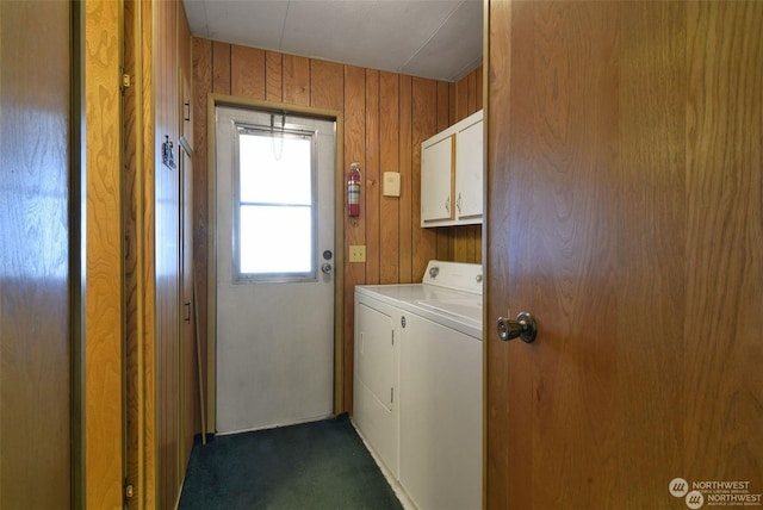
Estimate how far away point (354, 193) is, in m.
2.443
